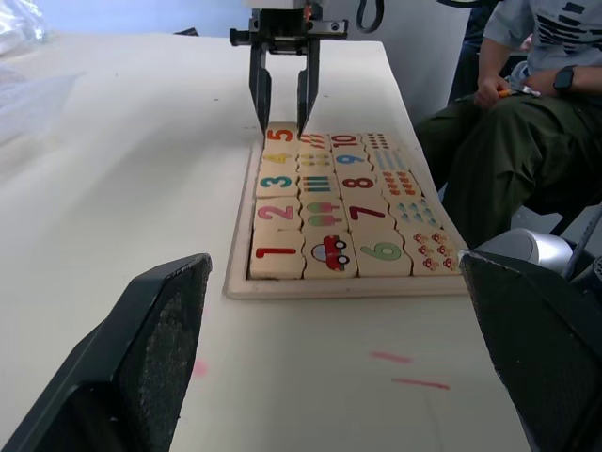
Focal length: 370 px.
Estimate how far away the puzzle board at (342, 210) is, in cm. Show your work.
Actual size ≈ 13.0 cm
Endpoints: (240, 210), (443, 210)
Size in pixels = 443 - 240 = 203 px
Depth = focal length × actual size / size in pixels = 370 × 13.0 / 203 = 23.7 cm
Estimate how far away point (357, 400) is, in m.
0.140
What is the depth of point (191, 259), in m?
0.090
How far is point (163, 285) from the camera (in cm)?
7.2
